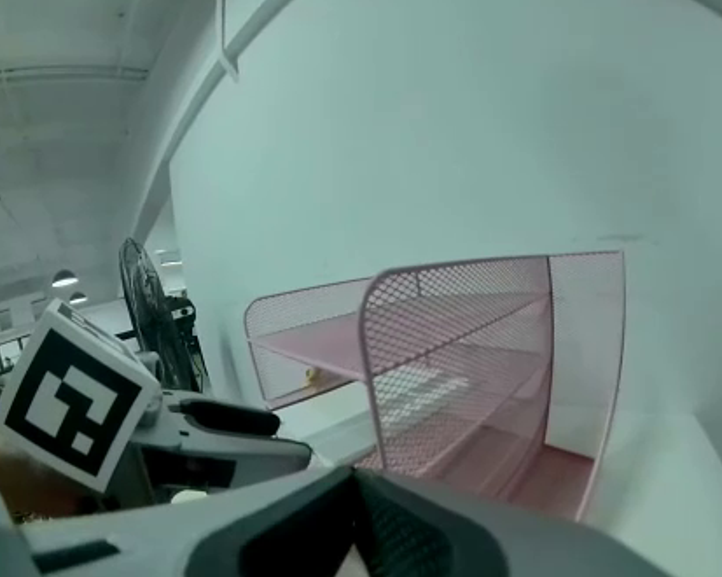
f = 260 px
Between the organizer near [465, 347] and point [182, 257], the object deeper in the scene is point [182, 257].
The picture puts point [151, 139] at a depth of 169.4 cm.
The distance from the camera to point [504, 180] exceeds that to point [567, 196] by 6.4 cm.
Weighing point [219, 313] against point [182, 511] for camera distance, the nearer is point [182, 511].
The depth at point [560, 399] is 28.8 cm.
